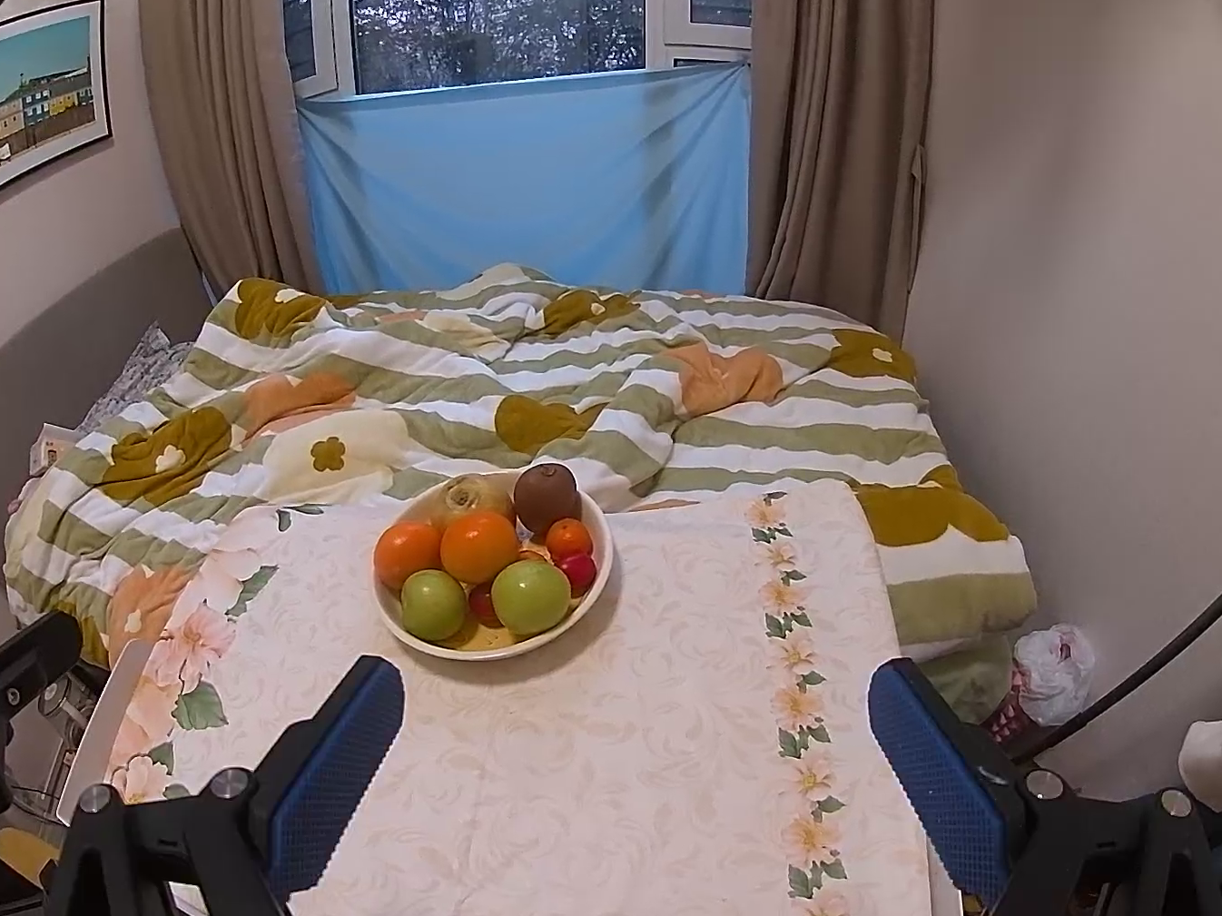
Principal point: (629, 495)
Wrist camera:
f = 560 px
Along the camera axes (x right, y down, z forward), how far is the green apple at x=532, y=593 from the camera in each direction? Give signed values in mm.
(-68, 59, 373)
